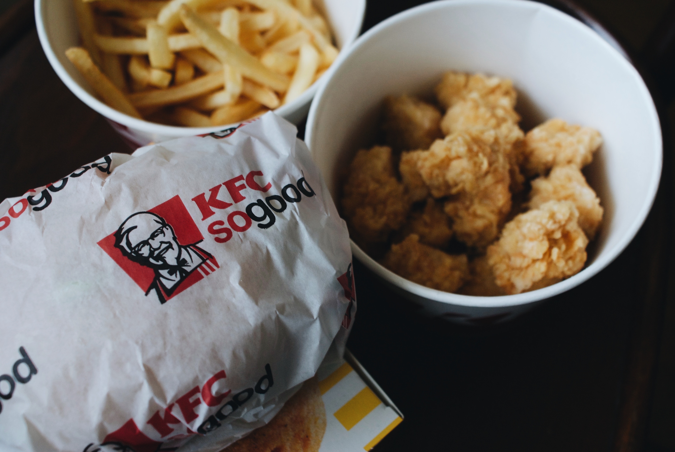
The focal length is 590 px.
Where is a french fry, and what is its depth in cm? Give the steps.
Position in the image: (231, 52)
Edges: (180, 14), (284, 90)
Apparent size = sqrt((284 - 180)**2 + (90 - 14)**2) = 129 px
Actual size ~ 5.6 cm
Distance from the camera = focal length * actual size / apparent size = 590 * 5.6 / 129 = 25.6 cm
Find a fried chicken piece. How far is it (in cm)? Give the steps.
Position in the image: (538, 248)
Edges: (495, 279), (578, 219)
Apparent size = sqrt((578 - 495)**2 + (279 - 219)**2) = 102 px
Actual size ~ 3.7 cm
Distance from the camera = focal length * actual size / apparent size = 590 * 3.7 / 102 = 21.4 cm
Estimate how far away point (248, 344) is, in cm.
15.4
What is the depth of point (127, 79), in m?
0.289
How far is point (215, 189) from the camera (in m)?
0.169
